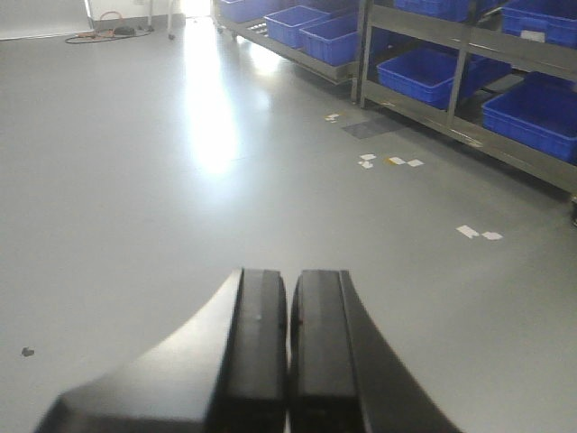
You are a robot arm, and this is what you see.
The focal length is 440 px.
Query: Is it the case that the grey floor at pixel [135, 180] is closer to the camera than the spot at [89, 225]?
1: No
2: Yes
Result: 1
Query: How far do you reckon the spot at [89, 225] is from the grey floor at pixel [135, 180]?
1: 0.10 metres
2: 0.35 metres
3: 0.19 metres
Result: 2
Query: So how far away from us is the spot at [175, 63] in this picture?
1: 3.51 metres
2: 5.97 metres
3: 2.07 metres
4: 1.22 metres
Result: 1
